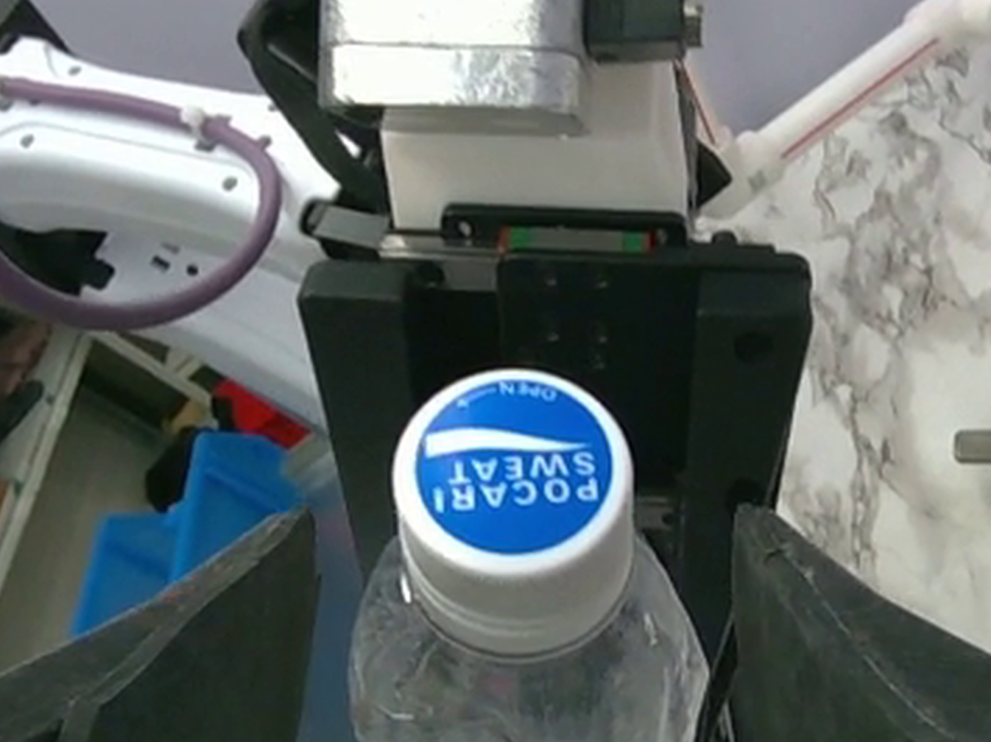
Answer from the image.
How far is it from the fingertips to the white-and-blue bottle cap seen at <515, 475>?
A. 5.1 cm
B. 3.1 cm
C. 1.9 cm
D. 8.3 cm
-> C
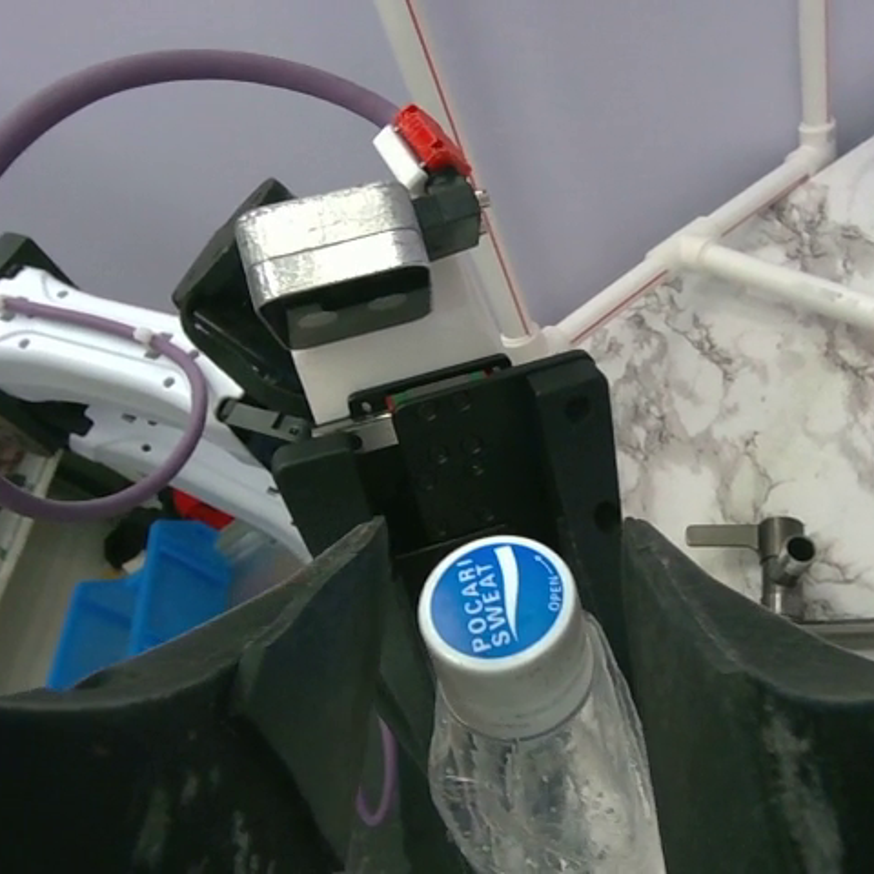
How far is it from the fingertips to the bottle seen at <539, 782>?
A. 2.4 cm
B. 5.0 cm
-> B
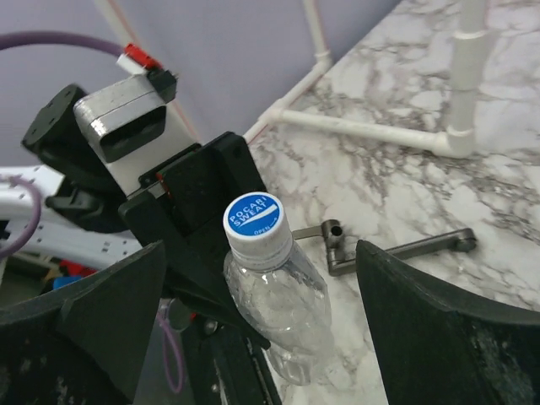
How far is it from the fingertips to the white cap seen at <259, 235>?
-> 0.7 cm
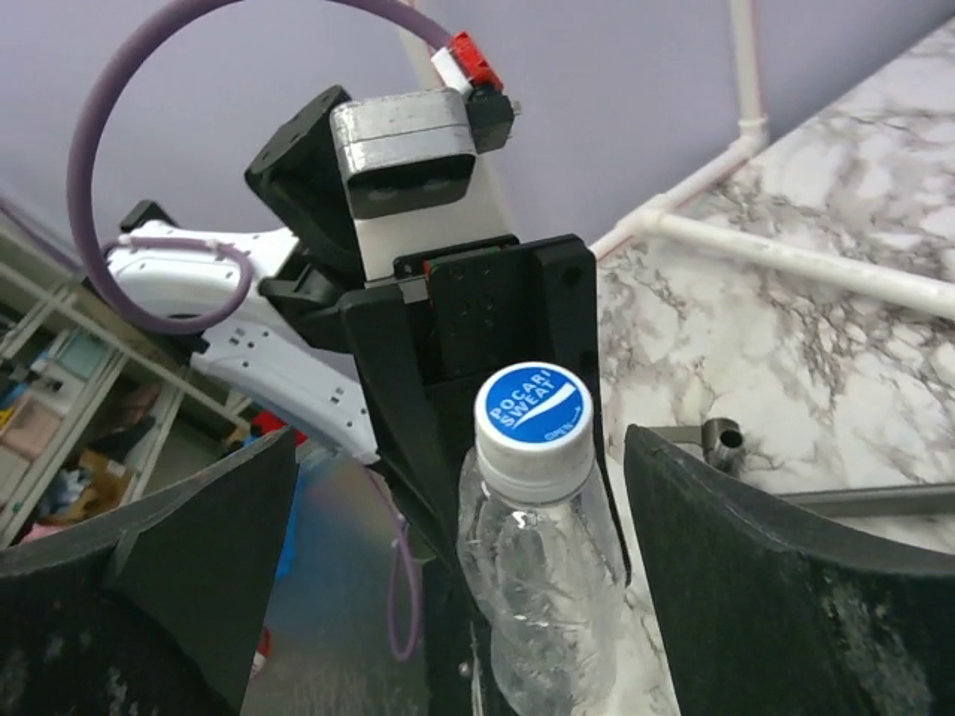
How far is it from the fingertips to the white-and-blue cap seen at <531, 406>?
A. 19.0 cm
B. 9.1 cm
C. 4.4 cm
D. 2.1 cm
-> D
